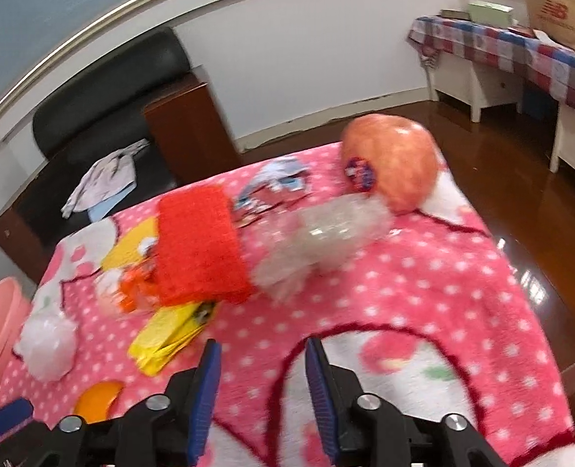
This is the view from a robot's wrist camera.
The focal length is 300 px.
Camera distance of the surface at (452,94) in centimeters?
138.0 centimetres.
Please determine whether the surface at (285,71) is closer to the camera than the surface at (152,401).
No.
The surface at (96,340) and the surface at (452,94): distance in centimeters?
184.5 centimetres.
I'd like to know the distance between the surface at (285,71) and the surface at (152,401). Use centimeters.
156.1 centimetres.
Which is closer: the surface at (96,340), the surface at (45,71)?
The surface at (96,340).
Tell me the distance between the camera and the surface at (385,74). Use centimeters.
145.8 centimetres.
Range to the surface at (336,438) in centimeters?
6.3 centimetres.
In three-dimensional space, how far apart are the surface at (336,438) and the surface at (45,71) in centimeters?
170.2 centimetres.
